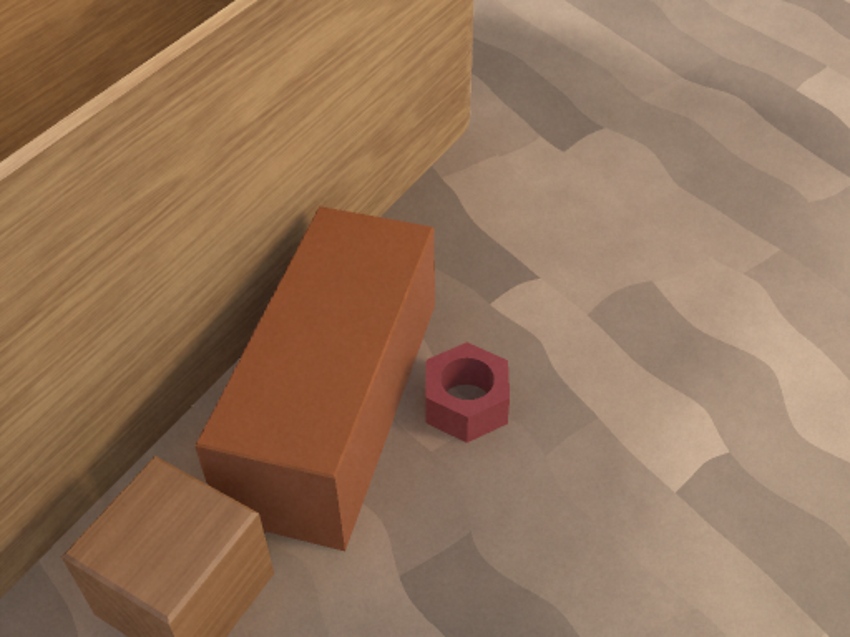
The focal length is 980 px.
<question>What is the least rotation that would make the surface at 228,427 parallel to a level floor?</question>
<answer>Approximately 0 deg.</answer>
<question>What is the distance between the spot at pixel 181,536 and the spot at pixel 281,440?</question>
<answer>Approximately 1.7 inches.</answer>
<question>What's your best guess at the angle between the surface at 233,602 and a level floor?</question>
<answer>Approximately 90 deg.</answer>
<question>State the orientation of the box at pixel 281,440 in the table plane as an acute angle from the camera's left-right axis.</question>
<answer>Approximately 75 deg.</answer>
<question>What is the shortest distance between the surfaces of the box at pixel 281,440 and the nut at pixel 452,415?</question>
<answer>Approximately 0.3 inches.</answer>
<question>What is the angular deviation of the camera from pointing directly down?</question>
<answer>Approximately 42 deg.</answer>
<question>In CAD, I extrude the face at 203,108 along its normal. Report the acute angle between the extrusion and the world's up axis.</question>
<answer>Approximately 90 deg.</answer>
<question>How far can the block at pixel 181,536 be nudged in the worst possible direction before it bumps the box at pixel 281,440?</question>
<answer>Approximately 0.3 inches.</answer>
